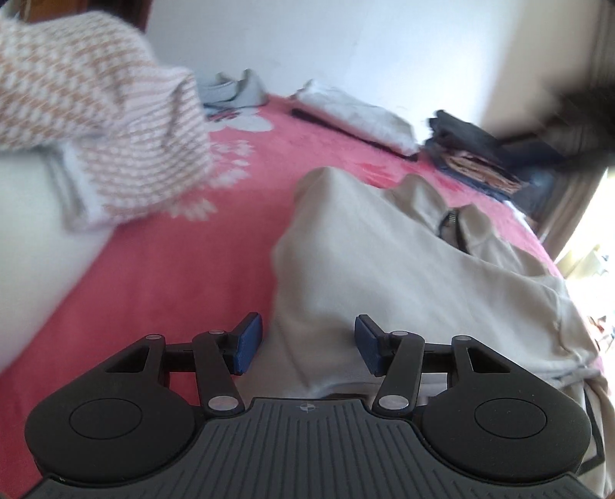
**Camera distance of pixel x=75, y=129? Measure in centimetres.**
13.2 centimetres

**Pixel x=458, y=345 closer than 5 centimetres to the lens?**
no

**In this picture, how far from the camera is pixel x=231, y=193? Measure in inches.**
10.9 inches

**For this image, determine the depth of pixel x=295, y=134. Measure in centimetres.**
47.3 centimetres

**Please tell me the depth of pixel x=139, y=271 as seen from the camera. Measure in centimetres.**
17.6 centimetres

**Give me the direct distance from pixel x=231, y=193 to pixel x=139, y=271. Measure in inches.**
5.2 inches

